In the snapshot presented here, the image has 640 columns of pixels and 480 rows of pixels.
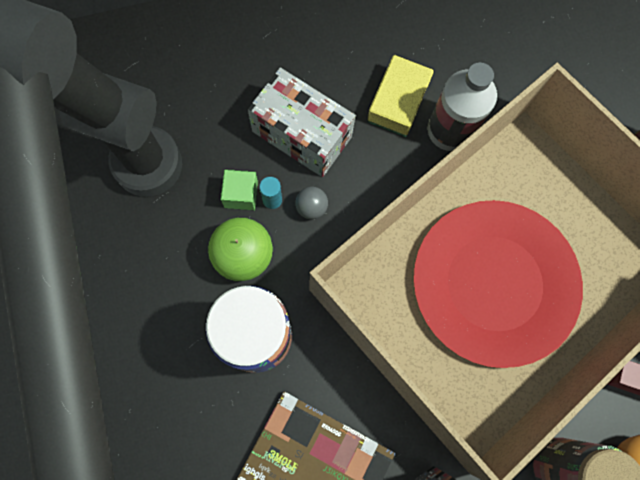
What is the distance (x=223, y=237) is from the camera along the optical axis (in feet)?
2.413

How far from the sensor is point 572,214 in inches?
32.37

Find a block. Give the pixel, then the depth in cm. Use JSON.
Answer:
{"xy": [239, 190], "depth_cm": 78.2}

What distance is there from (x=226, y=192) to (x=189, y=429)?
29.8 cm

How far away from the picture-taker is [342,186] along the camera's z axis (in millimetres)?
828

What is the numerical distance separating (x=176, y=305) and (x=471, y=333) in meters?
0.379

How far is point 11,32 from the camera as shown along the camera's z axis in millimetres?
429

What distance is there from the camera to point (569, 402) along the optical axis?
0.674 m

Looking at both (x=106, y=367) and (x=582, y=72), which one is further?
(x=582, y=72)

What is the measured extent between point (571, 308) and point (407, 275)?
21.1 centimetres

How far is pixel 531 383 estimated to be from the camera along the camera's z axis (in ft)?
2.518

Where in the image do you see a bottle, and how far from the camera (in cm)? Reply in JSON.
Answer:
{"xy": [462, 106], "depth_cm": 73.4}

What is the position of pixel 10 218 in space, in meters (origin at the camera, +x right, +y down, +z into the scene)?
(-0.218, -0.015, 0.429)

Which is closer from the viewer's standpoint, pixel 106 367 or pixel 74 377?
pixel 74 377

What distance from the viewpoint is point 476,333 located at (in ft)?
2.538

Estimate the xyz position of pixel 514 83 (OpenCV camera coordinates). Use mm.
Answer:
(278, -224, 871)

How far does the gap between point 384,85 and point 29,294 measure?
551 millimetres

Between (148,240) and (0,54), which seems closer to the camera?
(0,54)

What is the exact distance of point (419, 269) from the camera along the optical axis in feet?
2.568
